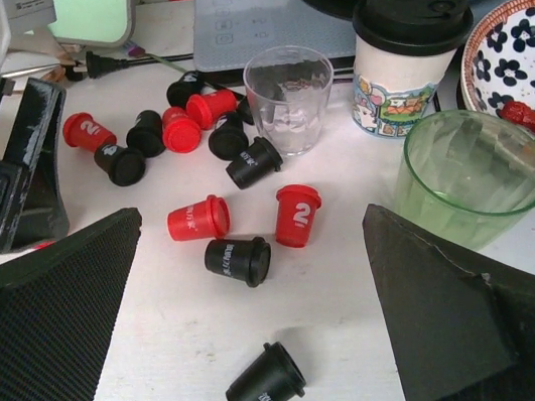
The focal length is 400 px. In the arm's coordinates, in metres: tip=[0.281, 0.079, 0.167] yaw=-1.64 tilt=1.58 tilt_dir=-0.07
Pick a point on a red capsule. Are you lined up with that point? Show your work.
Red capsule: at (197, 219)
Where the gripper would land if it went straight down: (269, 345)
Offset right in the picture: about -0.050 m
Offset up in the picture: about 0.084 m
Picture right, in the arm's axes = (cos(yaw), sin(yaw)) = (cos(-1.64), sin(-1.64)) = (-0.069, -0.998)
Picture up, in the arm's axes = (-sin(yaw), cos(yaw)) = (0.998, -0.069)
Move = offset right * picture right + offset up * picture up = -0.050 * (-0.069, -0.998) + 0.084 * (0.998, -0.069) = (0.087, 0.044) m
New position = tip + move = (0.281, 0.079) + (0.087, 0.044) = (0.368, 0.123) m
Length of the move = sqrt(0.087^2 + 0.044^2) = 0.097 m
Lined up (within 0.02 m)? 0.097 >= 0.02, so no
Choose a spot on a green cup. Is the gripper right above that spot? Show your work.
Green cup: at (471, 168)
Where the gripper would land if it went straight down: (269, 345)
Offset right in the picture: about 0.155 m
Offset up in the picture: about 0.106 m
Picture right, in the arm's axes = (cos(yaw), sin(yaw)) = (cos(-1.64), sin(-1.64)) = (-0.069, -0.998)
Picture up, in the arm's axes = (-sin(yaw), cos(yaw)) = (0.998, -0.069)
Move = offset right * picture right + offset up * picture up = 0.155 * (-0.069, -0.998) + 0.106 * (0.998, -0.069) = (0.095, -0.162) m
New position = tip + move = (0.281, 0.079) + (0.095, -0.162) = (0.376, -0.083) m
Length of the move = sqrt(0.095^2 + (-0.162)^2) = 0.188 m
Lined up (within 0.02 m)? 0.188 >= 0.02, so no
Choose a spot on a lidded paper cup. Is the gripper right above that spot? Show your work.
Lidded paper cup: at (410, 38)
Where the gripper would land if it went straight down: (269, 345)
Offset right in the picture: about 0.115 m
Offset up in the picture: about 0.174 m
Picture right, in the arm's axes = (cos(yaw), sin(yaw)) = (cos(-1.64), sin(-1.64)) = (-0.069, -0.998)
Picture up, in the arm's axes = (-sin(yaw), cos(yaw)) = (0.998, -0.069)
Move = offset right * picture right + offset up * picture up = 0.115 * (-0.069, -0.998) + 0.174 * (0.998, -0.069) = (0.166, -0.127) m
New position = tip + move = (0.281, 0.079) + (0.166, -0.127) = (0.447, -0.048) m
Length of the move = sqrt(0.166^2 + (-0.127)^2) = 0.209 m
Lined up (within 0.02 m)? 0.209 >= 0.02, so no
